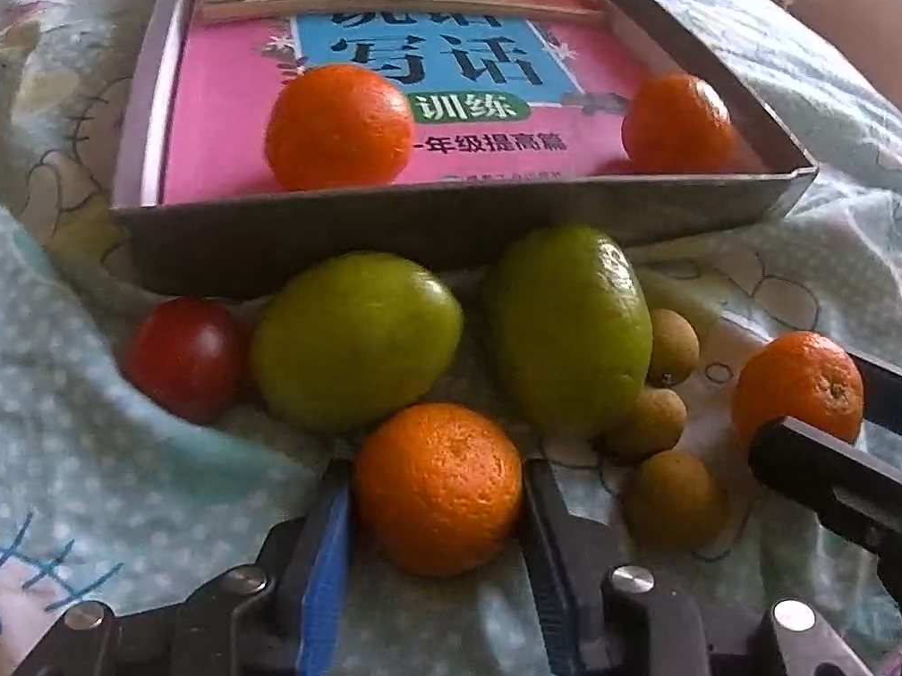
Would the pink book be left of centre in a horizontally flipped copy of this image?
no
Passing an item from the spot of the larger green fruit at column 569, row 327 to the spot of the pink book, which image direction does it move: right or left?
left
